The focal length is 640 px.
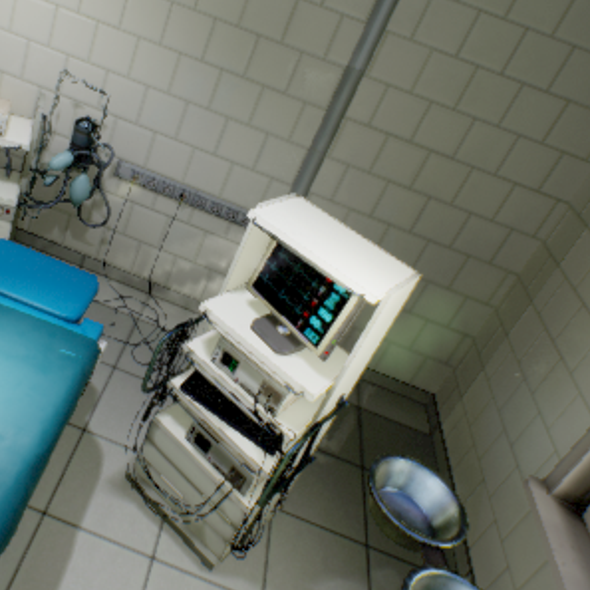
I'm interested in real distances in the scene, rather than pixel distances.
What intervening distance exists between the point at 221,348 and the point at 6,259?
3.19ft

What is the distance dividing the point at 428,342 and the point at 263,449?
1981mm

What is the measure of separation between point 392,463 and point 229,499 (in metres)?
0.67

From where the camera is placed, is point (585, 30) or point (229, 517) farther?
point (585, 30)

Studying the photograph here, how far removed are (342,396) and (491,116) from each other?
1842 mm

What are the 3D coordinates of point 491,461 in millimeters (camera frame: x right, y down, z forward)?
(965, 825, 3612)

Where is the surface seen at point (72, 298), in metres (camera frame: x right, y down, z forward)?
(-0.91, 0.01, 2.49)

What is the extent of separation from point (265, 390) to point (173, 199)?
181 cm

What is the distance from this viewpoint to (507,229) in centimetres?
388

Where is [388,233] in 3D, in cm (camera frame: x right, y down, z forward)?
(53, -39, 393)

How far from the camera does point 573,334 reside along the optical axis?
3332 millimetres

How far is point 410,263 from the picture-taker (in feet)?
13.2

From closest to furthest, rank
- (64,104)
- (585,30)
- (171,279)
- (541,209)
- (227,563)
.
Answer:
(227,563)
(585,30)
(64,104)
(541,209)
(171,279)

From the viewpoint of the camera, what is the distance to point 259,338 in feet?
8.07

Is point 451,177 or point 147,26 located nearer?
point 147,26

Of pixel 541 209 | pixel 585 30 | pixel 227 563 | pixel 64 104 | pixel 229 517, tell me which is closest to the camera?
pixel 229 517

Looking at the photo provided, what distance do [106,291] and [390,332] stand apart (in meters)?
1.86

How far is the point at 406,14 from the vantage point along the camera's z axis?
3.27 metres

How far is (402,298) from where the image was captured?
2.45 metres

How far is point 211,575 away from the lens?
9.41 ft

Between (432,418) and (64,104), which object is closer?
(64,104)

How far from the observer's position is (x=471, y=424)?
394 centimetres

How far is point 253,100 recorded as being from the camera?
11.6 feet
